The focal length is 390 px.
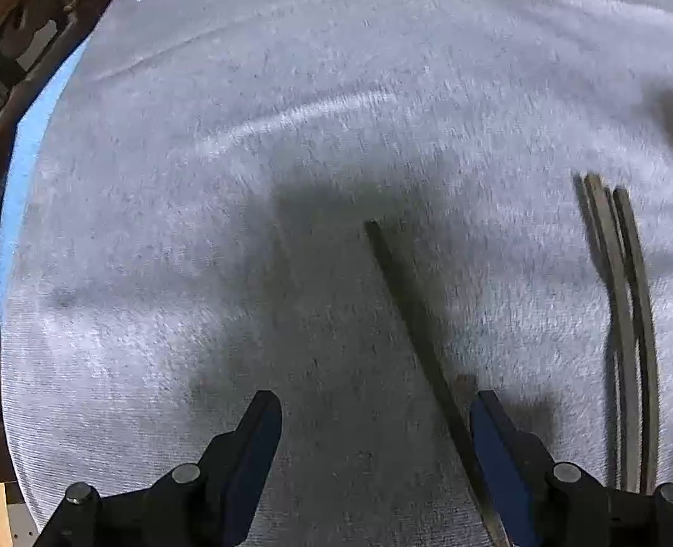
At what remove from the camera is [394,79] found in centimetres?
17.3

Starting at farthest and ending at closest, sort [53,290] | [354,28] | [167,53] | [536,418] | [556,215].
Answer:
[167,53] > [354,28] > [53,290] > [556,215] > [536,418]

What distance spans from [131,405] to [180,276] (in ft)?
0.19

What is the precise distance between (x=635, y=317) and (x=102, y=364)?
0.739 ft

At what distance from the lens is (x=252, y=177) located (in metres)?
0.17

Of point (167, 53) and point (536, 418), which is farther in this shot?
point (167, 53)

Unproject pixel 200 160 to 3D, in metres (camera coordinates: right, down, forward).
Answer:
(-0.067, -0.056, 0.175)

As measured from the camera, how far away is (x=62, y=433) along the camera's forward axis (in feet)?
0.46

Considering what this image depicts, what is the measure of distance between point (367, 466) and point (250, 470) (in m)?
0.05

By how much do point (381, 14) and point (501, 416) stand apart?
22.1cm

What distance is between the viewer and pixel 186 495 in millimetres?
70

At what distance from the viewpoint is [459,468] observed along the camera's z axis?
11.3 centimetres

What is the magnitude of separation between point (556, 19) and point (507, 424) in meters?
0.24

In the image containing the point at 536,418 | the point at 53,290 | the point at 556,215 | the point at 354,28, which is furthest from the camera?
the point at 354,28

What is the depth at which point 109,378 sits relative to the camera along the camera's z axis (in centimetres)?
14.5

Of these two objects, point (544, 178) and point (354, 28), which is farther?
point (354, 28)

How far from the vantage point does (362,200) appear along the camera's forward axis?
0.498 feet

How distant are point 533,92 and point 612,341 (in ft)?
0.41

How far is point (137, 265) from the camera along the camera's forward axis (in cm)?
16.1

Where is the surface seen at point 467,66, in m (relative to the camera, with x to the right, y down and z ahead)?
(0.064, -0.107, 0.170)

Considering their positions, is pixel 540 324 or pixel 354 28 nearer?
pixel 540 324

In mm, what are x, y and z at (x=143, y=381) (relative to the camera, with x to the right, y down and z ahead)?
(-81, 43, 142)

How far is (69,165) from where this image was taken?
0.20 m
